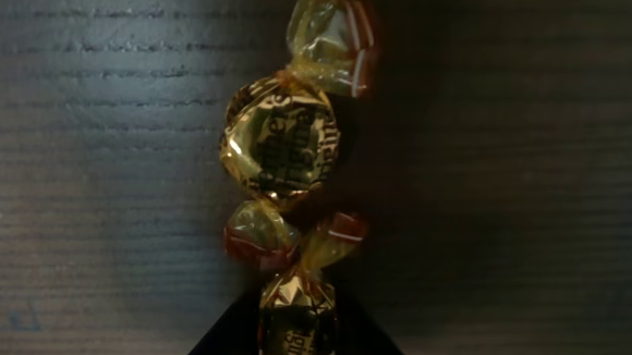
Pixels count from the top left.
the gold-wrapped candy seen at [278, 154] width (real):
2 cm
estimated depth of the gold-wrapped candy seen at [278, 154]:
6 cm
